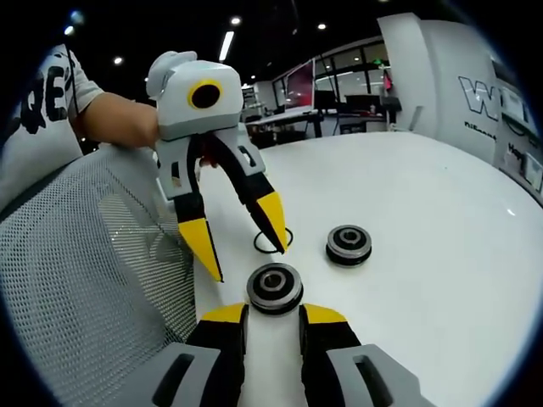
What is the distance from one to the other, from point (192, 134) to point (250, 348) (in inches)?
6.95

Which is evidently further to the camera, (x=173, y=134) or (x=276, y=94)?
(x=276, y=94)

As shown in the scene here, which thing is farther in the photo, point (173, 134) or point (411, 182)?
point (411, 182)

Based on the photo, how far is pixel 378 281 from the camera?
125 millimetres

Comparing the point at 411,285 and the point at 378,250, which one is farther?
the point at 378,250

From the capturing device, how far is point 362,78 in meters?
2.384

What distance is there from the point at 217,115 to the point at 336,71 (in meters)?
4.447

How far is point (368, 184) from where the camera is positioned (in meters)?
0.272

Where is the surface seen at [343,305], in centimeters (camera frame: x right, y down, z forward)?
(5.3, 6.8, 11.6)

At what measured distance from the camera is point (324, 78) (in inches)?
125.82

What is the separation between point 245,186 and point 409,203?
0.232 m

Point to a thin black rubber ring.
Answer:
(269, 252)

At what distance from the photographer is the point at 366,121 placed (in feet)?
5.597

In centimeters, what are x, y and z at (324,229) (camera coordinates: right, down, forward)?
(5.8, 1.5, 19.5)

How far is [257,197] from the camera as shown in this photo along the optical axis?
14.2 cm

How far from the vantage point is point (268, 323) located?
116 millimetres

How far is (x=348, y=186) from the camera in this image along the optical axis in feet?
0.897

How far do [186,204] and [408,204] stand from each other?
0.272m
